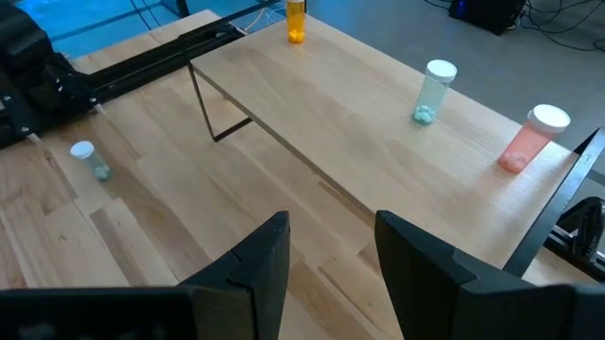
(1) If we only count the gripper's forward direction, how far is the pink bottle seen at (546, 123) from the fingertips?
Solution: The forward distance from the fingertips along the gripper's pointing direction to the pink bottle seen at (546, 123) is 14.1 cm.
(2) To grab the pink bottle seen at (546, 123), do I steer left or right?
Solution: To grasp the pink bottle seen at (546, 123), the jaws have to slide right.
